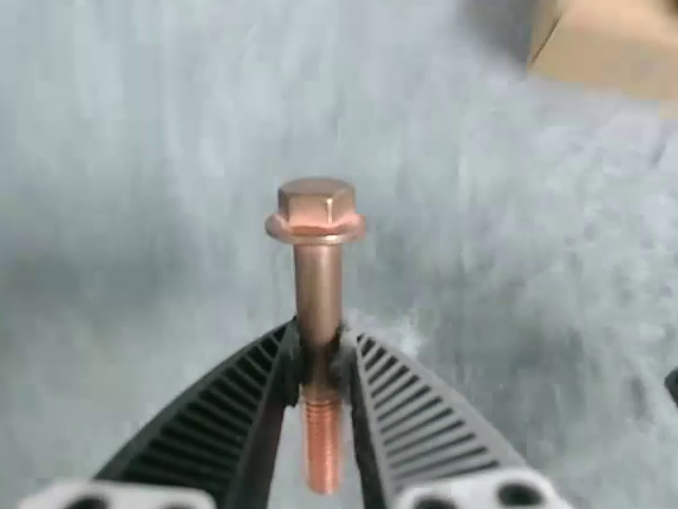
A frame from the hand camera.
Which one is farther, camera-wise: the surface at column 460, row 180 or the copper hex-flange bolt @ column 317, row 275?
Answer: surface at column 460, row 180
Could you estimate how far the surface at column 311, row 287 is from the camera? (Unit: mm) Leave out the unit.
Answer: 121
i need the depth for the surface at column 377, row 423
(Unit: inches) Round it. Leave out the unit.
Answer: 4
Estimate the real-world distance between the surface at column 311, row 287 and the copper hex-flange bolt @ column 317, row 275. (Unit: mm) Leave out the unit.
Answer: 3
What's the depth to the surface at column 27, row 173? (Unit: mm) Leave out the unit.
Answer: 263
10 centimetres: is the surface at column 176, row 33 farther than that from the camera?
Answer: yes
